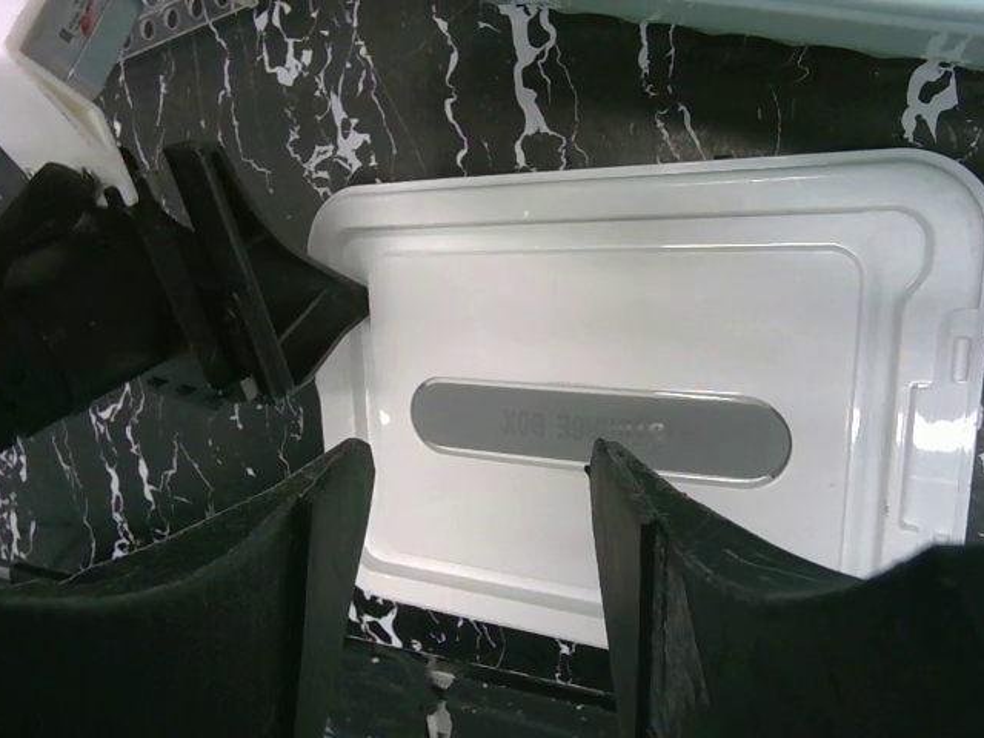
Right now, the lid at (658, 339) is 0.142m from the gripper tips.
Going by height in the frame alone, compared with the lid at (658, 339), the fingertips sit lower.
